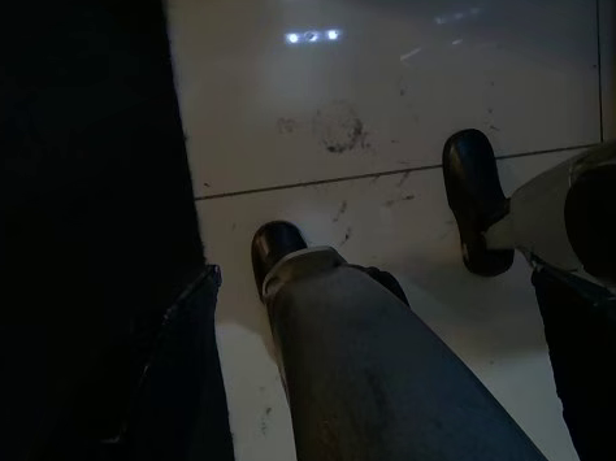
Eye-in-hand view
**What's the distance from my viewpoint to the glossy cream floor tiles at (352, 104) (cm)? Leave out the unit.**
63.5

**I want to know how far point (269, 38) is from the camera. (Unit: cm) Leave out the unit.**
60.8

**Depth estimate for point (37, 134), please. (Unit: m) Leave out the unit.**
0.583

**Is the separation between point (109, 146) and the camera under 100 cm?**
yes

